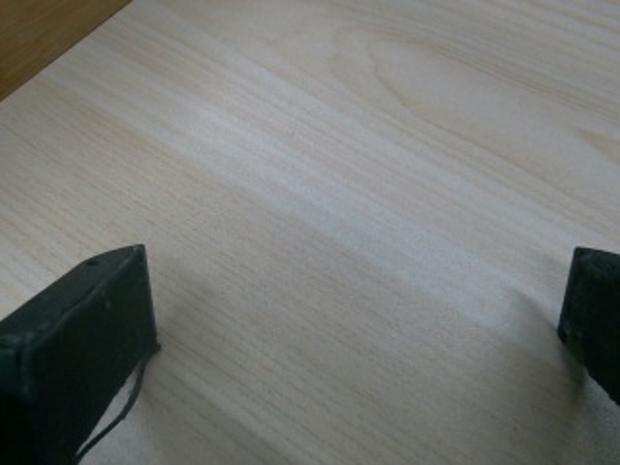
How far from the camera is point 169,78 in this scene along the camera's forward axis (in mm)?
168

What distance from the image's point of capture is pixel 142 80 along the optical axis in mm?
168

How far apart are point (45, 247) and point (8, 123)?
0.060 m

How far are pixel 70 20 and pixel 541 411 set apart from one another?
221 millimetres

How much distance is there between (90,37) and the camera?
18.1 cm

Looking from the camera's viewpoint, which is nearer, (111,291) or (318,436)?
(111,291)

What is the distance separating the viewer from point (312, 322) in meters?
0.122

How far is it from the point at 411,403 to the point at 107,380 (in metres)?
0.075

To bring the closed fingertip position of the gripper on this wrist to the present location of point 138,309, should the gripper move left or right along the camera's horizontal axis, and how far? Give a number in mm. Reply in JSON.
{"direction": "left", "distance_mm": 45}

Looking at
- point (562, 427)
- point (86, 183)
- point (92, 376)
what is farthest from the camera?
point (86, 183)

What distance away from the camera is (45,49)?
0.567ft

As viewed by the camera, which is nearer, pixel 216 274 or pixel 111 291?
pixel 111 291

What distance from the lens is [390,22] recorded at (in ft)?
0.587

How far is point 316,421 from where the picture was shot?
110 mm

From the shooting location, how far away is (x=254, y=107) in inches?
6.28

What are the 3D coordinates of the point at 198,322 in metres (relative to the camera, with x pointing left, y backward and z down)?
(0.032, -0.124, 0.026)

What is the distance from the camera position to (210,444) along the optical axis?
10.9cm

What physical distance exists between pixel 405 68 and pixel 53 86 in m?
0.141

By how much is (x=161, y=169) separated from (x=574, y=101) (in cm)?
15.4

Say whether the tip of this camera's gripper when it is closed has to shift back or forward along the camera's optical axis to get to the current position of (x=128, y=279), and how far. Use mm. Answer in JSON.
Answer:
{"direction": "back", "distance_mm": 32}

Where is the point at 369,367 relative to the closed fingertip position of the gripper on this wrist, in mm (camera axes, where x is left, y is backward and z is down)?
(-6, -4, 31)

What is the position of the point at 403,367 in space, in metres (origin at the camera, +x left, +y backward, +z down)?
(-0.026, -0.116, 0.037)

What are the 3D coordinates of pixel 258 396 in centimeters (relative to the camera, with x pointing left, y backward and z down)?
(1.4, -11.4, 4.4)

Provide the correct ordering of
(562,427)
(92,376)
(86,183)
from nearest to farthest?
(92,376) < (562,427) < (86,183)

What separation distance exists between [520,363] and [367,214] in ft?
0.203

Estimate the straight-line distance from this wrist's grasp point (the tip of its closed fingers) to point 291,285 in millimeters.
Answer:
24

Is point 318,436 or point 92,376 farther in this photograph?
point 318,436
